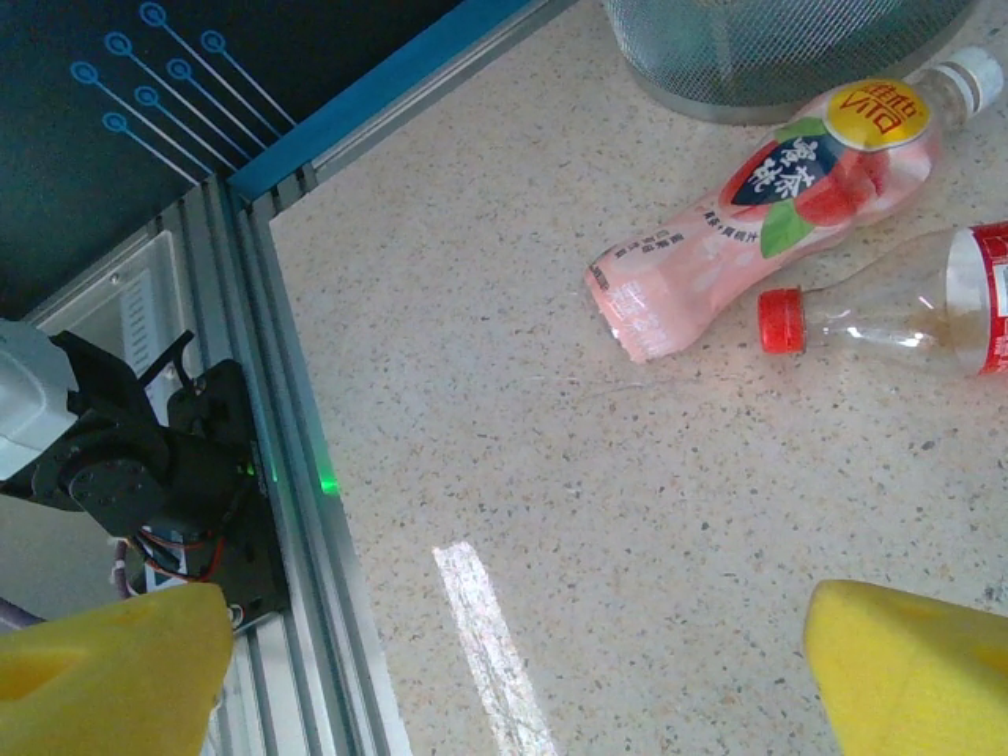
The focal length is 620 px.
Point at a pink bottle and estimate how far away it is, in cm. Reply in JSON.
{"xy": [756, 205], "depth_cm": 28.2}
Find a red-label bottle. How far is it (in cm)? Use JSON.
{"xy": [906, 315], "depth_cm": 25.3}
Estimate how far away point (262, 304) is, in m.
0.501
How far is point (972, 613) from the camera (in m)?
0.077
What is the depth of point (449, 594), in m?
0.343
